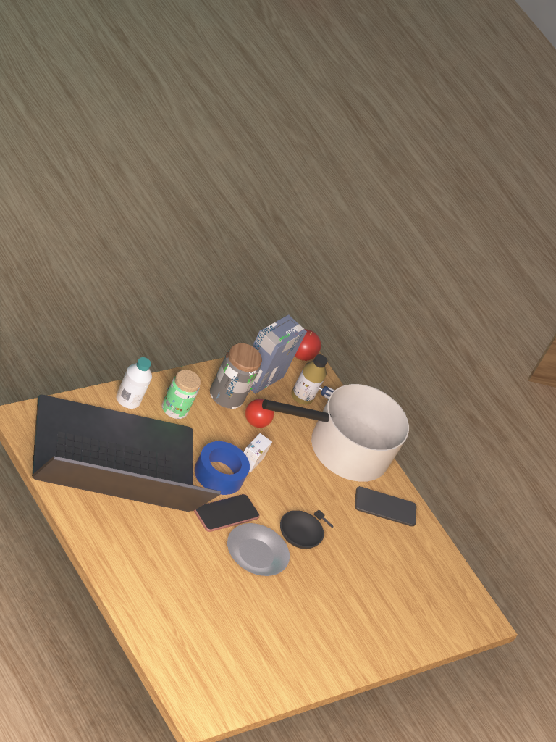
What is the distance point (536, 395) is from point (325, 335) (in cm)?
67.9

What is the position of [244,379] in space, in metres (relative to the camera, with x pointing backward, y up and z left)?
(-5.021, -0.019, 0.076)

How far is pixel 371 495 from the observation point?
5.052 metres

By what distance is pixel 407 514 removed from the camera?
5.051 meters

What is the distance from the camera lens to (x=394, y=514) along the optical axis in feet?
16.531

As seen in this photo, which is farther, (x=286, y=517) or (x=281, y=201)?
(x=281, y=201)

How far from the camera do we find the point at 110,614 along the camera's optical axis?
4577 mm

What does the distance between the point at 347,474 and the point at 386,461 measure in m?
0.094

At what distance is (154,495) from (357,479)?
0.563 meters

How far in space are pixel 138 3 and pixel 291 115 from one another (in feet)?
2.133

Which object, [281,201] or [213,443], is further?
[281,201]

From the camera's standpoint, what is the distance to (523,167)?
24.479 ft

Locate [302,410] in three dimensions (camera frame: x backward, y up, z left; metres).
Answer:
(-4.989, -0.089, -0.055)

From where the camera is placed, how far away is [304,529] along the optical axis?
16.132ft

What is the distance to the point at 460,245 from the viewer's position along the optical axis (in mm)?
7064

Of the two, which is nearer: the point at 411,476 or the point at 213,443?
the point at 213,443

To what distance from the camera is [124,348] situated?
20.448 feet
